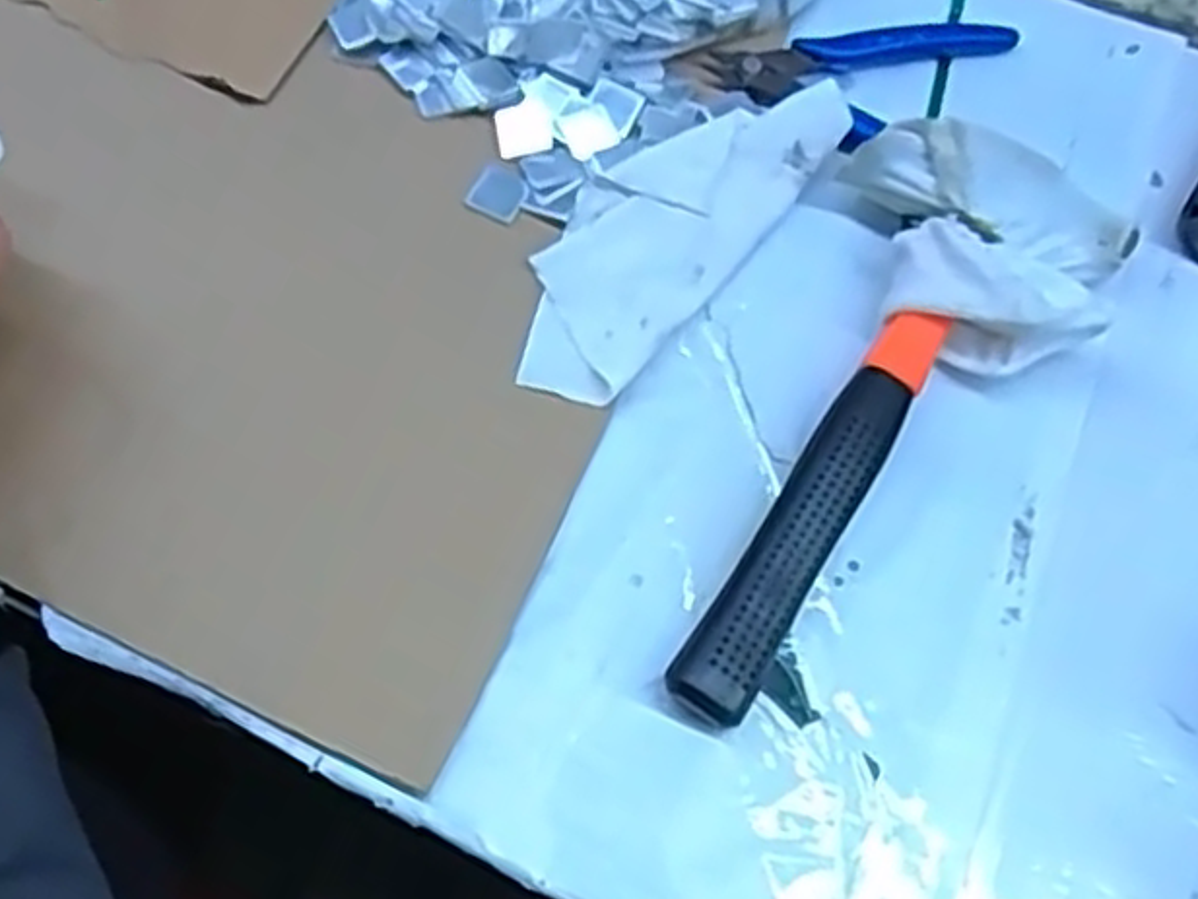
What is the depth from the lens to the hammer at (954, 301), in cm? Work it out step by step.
Edge pixels: (955, 119), (732, 728)
Real size parallel to the image plane ~ 21.6 cm
Size in the image = sqrt((955 - 732)**2 + (728 - 119)**2) = 649 px
Focal length ~ 1230 px
Depth = focal length * real size / size in the image = 1230 * 21.6 / 649 = 40.9 cm
